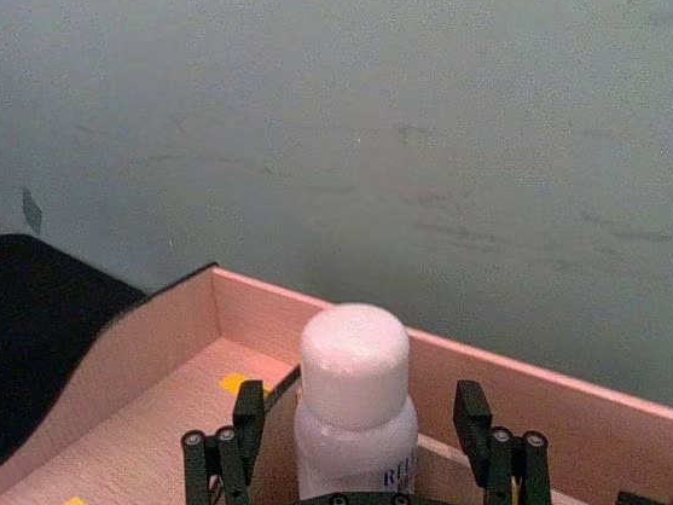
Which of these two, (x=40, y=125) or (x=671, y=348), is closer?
(x=671, y=348)

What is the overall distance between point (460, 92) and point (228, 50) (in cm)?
18.1

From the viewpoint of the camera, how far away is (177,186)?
1.472ft

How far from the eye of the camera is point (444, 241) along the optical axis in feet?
0.98

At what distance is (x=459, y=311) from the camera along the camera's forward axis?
0.31 m

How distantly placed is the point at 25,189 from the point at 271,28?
21.26 inches

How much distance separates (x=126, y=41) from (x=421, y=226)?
31.0 centimetres

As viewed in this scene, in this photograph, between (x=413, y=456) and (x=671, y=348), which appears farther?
(x=671, y=348)

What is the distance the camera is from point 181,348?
1.002 ft

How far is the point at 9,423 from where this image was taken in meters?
0.38

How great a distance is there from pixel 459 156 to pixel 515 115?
0.04 metres

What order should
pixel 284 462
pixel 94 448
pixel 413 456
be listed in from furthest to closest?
pixel 94 448 > pixel 284 462 > pixel 413 456

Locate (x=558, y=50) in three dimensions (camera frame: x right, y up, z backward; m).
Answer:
(0.105, 0.096, -0.221)

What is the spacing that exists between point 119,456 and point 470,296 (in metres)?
0.22

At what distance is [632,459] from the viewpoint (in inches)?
7.93

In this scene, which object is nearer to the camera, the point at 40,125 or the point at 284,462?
the point at 284,462

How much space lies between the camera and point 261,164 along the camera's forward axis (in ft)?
1.22

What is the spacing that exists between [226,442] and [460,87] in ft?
0.69

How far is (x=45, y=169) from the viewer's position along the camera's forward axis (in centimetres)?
61.0

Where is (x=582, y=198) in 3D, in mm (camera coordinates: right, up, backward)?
(126, 28, -241)

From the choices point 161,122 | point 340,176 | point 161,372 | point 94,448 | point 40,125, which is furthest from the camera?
point 40,125

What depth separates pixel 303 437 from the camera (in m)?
0.16

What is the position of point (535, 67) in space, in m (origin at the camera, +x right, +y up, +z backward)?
(0.098, 0.091, -0.230)
